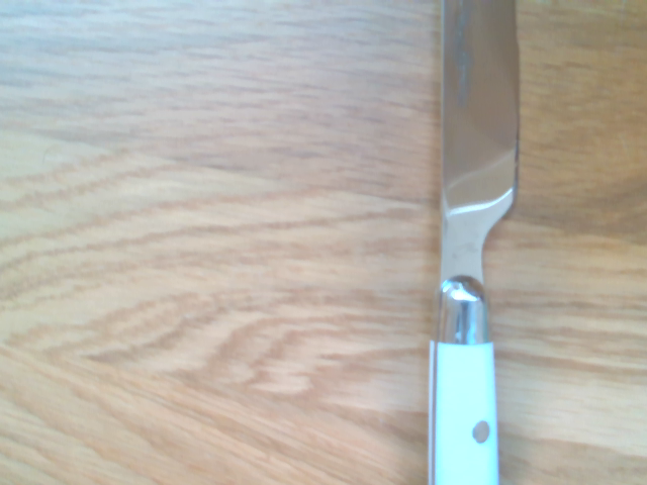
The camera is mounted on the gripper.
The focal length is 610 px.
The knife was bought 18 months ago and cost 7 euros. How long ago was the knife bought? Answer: The knife was bought 18 months ago.
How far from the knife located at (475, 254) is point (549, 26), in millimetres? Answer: Taking depth into account, point (549, 26) and the knife located at (475, 254) are 52 millimeters apart.
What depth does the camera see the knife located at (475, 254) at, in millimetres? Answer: The picture puts the knife located at (475, 254) at a depth of 135 millimeters.
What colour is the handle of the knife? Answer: The handle is white, with a slight bluish tint.
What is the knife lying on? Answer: A wooden surface
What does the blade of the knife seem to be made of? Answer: The blade seems to be made of shiny metal.
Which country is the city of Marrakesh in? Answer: Marrakesh is in Morocco.
